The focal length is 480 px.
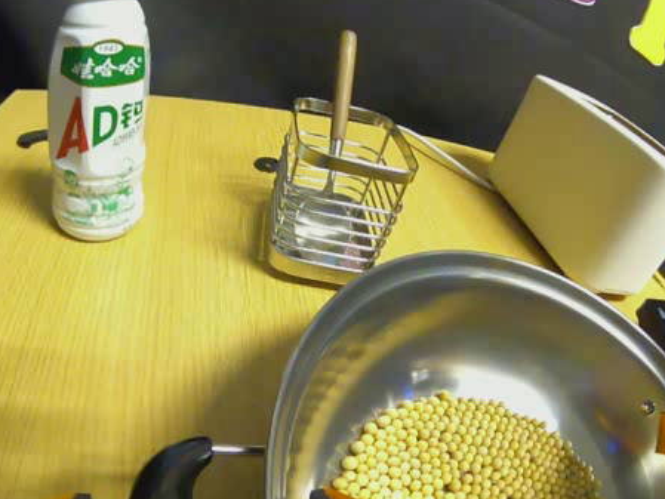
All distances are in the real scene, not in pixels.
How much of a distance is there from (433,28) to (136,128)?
21.36 inches

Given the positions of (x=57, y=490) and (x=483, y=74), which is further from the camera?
(x=483, y=74)

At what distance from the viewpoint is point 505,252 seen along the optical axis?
17.42 inches

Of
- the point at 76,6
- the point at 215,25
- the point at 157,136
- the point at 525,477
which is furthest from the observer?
the point at 215,25

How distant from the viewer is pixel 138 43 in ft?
0.732

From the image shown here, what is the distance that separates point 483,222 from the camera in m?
0.476

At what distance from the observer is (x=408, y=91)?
0.683 metres

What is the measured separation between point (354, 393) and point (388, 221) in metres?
0.129

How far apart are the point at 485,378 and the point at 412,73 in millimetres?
545

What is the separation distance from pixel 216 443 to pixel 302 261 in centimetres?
14.4

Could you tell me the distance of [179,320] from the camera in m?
0.254

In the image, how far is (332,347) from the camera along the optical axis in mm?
205

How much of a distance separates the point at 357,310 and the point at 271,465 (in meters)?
0.101

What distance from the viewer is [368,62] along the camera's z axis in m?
0.634

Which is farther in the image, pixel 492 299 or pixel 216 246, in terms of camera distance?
pixel 216 246

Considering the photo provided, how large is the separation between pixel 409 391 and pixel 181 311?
0.464 ft

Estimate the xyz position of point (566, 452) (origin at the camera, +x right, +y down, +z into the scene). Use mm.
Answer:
(162, 138, 255)

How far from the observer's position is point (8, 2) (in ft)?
1.248

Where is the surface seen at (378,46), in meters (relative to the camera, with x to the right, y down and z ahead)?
(0.082, -0.324, 0.621)

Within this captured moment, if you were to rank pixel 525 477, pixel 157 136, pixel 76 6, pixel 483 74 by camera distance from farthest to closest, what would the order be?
pixel 483 74
pixel 157 136
pixel 525 477
pixel 76 6

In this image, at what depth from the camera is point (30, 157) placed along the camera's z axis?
33.9 centimetres

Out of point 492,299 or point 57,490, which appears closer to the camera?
point 57,490

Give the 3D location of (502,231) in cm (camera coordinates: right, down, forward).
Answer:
(18.0, -2.3, 47.5)
